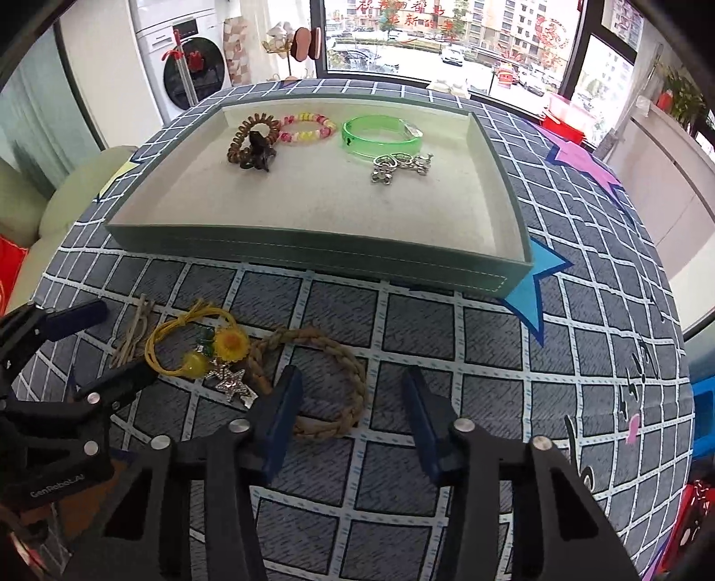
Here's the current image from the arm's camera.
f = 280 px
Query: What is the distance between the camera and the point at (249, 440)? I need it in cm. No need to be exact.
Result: 7
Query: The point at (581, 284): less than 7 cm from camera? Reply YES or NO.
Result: NO.
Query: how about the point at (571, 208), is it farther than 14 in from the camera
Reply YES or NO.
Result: NO.
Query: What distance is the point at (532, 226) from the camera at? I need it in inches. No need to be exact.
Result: 7
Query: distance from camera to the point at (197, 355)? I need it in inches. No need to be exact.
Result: 5
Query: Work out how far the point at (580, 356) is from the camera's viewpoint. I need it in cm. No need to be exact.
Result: 13
